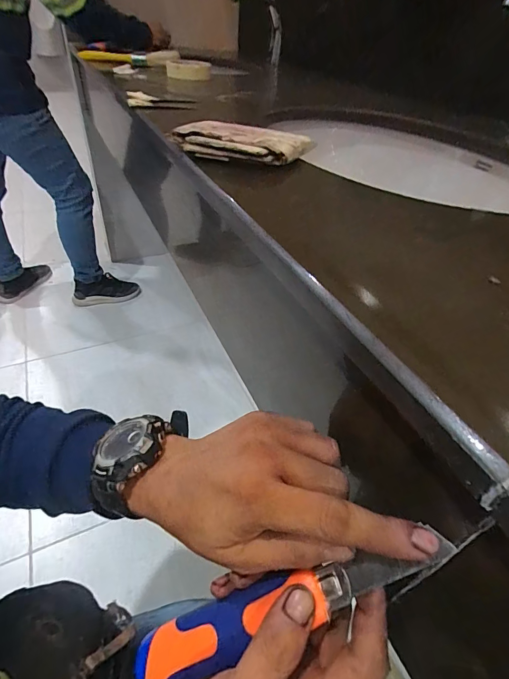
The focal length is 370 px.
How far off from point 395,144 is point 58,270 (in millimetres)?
1520

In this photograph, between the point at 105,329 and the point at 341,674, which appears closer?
the point at 341,674

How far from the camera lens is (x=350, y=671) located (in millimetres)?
184

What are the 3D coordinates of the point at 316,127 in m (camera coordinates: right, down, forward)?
(0.111, -0.384, 0.639)

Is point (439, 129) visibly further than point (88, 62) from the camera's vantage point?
No

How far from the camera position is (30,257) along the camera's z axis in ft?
6.46

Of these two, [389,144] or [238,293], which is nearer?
[389,144]

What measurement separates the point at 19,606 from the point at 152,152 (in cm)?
76.6

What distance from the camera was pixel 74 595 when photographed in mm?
436

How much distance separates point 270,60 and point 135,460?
1.24m

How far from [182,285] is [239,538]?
150.1 cm

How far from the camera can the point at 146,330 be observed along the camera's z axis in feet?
4.46

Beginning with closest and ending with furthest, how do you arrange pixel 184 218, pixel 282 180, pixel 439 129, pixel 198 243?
pixel 282 180
pixel 439 129
pixel 184 218
pixel 198 243

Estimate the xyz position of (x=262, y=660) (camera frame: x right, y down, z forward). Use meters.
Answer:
(0.004, 0.156, 0.187)

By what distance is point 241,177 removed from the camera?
13.83 inches

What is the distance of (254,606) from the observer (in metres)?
0.22

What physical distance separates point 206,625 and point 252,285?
59.91 inches

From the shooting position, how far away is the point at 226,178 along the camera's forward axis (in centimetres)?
35.1

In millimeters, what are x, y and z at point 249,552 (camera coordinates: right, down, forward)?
(-3, 116, 208)

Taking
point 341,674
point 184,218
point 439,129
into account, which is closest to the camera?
point 341,674

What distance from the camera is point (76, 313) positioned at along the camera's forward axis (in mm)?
1429

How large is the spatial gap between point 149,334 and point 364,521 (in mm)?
1244

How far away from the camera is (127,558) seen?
85.8 centimetres
